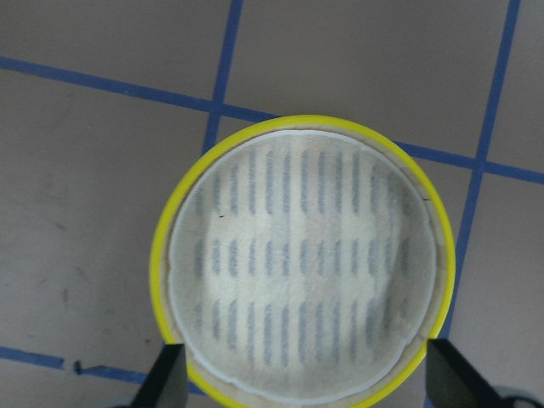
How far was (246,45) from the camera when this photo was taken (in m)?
0.30

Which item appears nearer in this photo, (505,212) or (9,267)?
(9,267)

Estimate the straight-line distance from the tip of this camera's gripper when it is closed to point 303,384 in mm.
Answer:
160

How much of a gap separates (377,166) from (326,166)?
0.130 ft

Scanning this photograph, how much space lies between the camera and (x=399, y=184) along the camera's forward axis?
0.30 metres

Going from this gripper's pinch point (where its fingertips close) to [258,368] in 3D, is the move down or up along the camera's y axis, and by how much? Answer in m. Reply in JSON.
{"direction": "down", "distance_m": 0.066}

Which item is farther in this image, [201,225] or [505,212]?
[505,212]

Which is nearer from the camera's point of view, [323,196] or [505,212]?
[323,196]

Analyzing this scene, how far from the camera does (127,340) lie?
302 mm

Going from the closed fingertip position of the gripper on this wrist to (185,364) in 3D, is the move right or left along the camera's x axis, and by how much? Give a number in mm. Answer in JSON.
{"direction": "left", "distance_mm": 44}

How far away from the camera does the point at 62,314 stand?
30.0 centimetres

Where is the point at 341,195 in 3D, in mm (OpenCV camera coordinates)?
(50, -5, 306)

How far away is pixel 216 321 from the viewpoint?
0.961 feet

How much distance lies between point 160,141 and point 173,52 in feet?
0.23

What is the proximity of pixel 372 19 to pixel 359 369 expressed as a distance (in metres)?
0.27

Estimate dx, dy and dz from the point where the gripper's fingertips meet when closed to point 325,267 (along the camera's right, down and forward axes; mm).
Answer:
(26, -9, 143)

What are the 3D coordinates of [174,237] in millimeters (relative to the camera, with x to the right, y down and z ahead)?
(-74, 26, 285)

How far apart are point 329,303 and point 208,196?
12.3 centimetres

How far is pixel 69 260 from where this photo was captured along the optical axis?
0.981ft

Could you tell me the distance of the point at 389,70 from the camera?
1.018 ft

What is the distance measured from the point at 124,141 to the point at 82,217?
0.07 meters

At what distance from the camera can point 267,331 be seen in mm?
298

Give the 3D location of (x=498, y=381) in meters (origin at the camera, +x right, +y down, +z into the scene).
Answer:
(0.189, 0.154, 0.334)

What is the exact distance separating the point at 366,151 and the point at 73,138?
8.82 inches

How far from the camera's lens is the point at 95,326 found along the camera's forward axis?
0.30m
